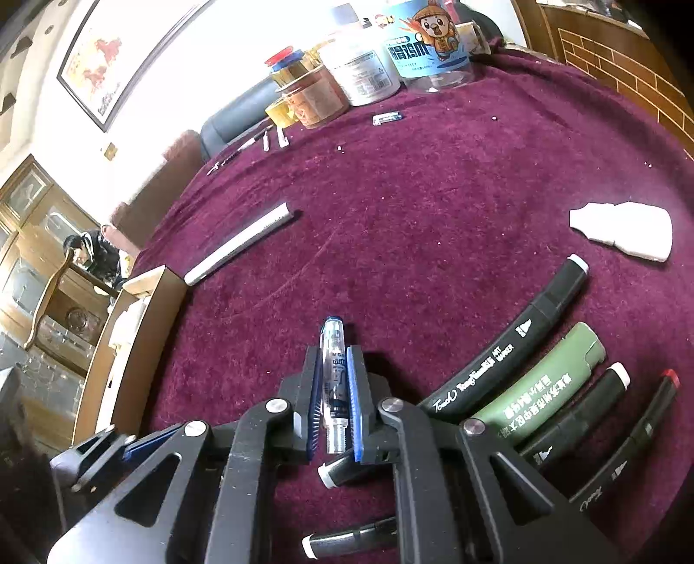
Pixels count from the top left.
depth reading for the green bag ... no green bag visible
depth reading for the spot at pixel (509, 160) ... 14.0 cm
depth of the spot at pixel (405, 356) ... 11.5 cm
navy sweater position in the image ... not in frame
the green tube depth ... 6.5 cm
